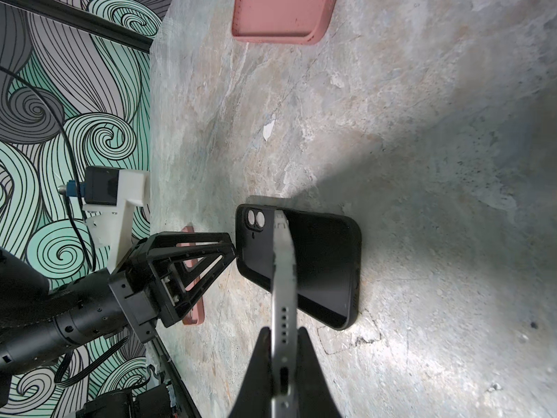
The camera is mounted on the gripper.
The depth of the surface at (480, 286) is 10.8 centimeters.
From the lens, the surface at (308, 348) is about 7.4 centimeters away.
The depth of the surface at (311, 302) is 18.9 centimeters.
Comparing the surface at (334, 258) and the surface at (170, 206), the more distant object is the surface at (170, 206).
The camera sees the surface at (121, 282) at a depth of 19.7 centimeters.
